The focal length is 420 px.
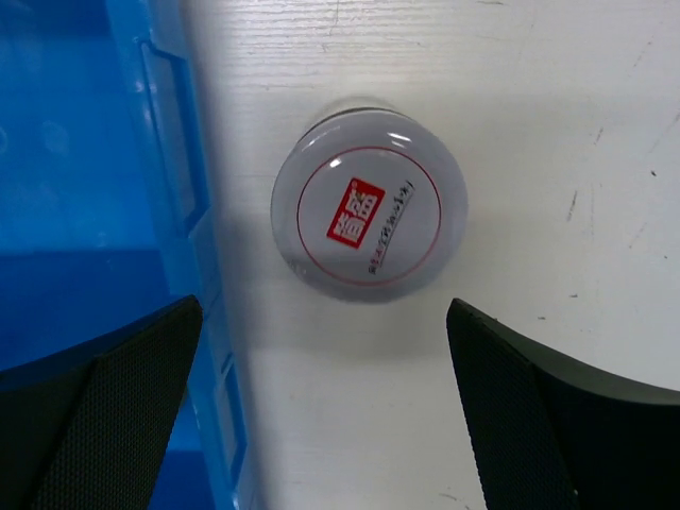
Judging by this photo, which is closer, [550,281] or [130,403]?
[130,403]

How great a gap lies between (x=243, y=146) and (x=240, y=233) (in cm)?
4.8

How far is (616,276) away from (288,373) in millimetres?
207

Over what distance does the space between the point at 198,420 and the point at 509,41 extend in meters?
0.240

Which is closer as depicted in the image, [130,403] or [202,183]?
[130,403]

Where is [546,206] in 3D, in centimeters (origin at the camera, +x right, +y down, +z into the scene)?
(11.2, -3.0, 22.4)

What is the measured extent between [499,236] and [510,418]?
15.4 centimetres

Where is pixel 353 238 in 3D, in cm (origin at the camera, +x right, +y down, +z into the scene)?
(0.4, -0.7, 13.2)

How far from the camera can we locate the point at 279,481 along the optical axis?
0.310 meters

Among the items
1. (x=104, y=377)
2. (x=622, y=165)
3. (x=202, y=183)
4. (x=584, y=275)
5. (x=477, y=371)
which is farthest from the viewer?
(x=584, y=275)

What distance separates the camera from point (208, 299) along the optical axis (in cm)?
19.2

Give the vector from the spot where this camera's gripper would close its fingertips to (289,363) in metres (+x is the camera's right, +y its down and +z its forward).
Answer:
(-0.026, 0.049, 0.117)

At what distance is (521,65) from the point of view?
0.644 ft

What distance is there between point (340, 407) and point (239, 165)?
171mm

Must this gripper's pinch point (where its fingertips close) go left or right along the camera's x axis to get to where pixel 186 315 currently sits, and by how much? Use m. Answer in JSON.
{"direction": "left", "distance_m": 0.044}

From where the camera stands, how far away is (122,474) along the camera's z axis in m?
0.096

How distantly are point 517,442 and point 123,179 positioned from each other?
21.6 cm

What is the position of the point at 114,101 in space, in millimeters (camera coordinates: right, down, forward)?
(-112, -79, 203)

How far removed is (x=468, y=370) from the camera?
0.407 feet

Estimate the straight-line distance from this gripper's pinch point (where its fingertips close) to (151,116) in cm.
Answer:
9.6

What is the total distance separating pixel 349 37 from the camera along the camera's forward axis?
192 mm

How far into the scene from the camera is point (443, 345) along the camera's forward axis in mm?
260

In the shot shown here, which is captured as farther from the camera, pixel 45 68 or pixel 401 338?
pixel 401 338

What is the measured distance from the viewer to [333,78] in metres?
0.199

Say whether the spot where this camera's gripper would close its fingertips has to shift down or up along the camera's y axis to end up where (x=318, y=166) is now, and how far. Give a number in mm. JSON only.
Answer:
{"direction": "up", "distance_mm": 45}

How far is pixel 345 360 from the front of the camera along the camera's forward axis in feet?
0.871

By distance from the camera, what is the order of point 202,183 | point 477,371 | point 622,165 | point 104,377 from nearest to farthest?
point 104,377, point 477,371, point 202,183, point 622,165
